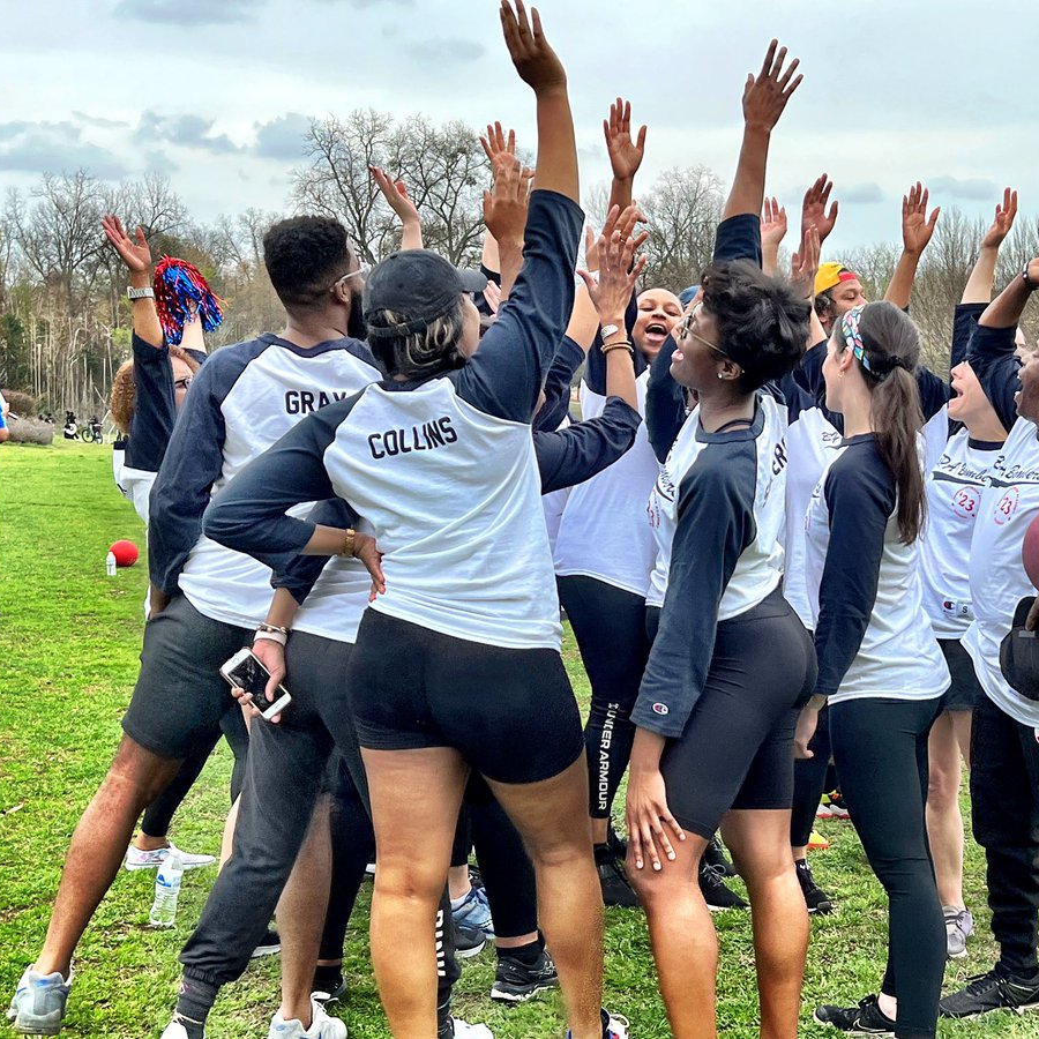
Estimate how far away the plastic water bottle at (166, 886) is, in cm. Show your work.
Opposite edges: (172, 852), (160, 928)
True size parallel to the image plane ≈ 28.1 cm
Size in the image = √((172 - 160)² + (928 - 852)²) = 77 px
Focal length ≈ 1130 px
Depth = focal length · true size / size in the image = 1130 · 28.1 / 77 = 412.4 cm
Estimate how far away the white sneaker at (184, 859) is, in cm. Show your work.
Opposite edges: (124, 859), (214, 858)
True size parallel to the image plane ≈ 36.5 cm
Size in the image = √((214 - 124)² + (859 - 858)²) = 90 px
Depth = focal length · true size / size in the image = 1130 · 36.5 / 90 = 458.3 cm
